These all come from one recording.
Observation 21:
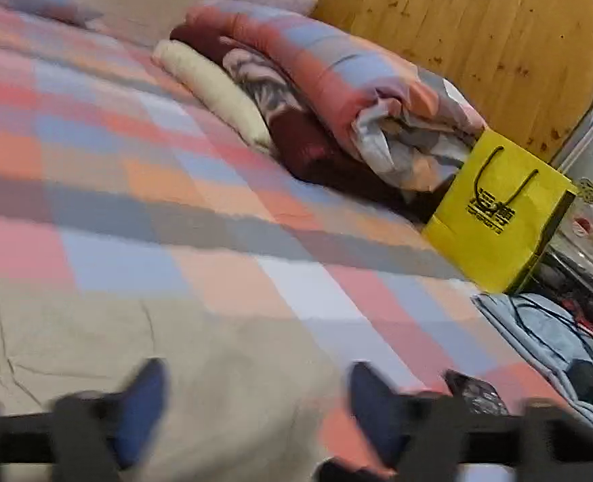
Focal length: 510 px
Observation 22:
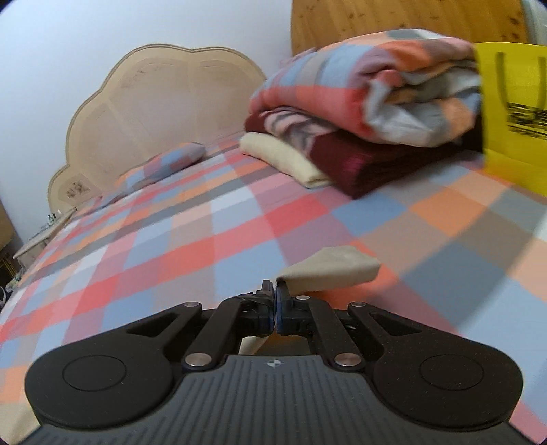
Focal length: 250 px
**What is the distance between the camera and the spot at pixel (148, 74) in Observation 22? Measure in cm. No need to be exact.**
115

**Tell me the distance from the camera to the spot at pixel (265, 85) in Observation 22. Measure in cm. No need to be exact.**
71

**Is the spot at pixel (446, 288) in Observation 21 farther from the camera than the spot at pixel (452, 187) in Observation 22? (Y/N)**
Y

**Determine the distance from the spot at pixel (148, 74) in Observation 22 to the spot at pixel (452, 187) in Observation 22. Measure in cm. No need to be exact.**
153

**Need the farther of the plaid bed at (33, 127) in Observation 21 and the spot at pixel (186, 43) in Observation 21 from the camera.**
spot at pixel (186, 43) in Observation 21

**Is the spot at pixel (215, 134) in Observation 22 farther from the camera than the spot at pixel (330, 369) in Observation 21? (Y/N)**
Y

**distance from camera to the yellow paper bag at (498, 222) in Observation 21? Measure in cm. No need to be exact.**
89

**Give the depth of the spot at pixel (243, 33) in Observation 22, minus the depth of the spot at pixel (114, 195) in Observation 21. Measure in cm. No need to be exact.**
76

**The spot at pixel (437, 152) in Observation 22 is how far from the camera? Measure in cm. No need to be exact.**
43

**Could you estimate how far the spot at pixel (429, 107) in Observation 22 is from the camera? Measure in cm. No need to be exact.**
37

